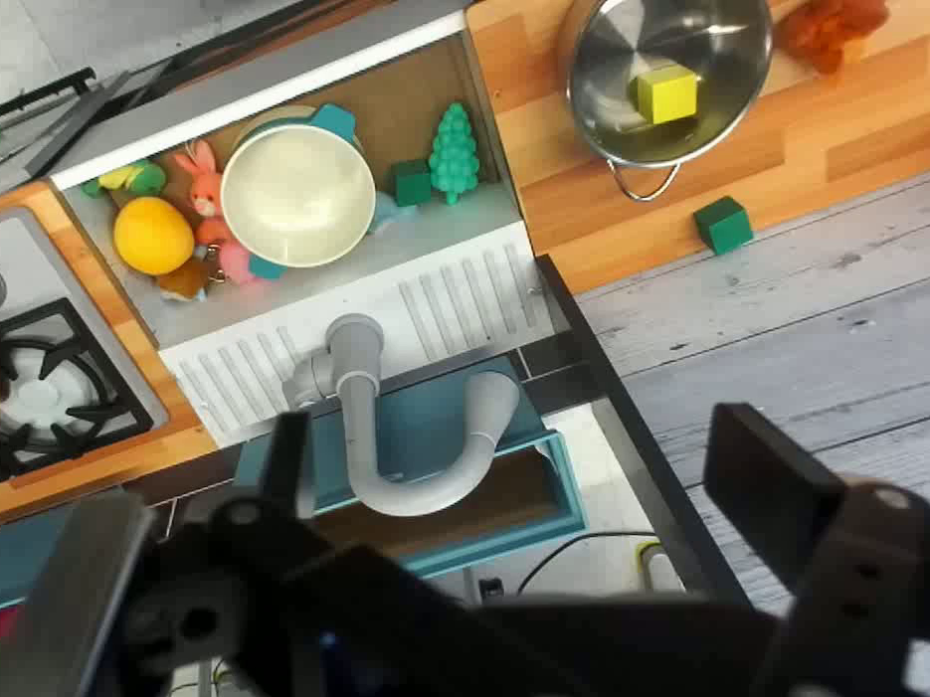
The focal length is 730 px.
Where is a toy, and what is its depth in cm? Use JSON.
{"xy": [454, 160], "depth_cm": 63.5}
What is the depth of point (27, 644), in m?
0.083
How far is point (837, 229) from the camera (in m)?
0.632
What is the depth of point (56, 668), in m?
0.079
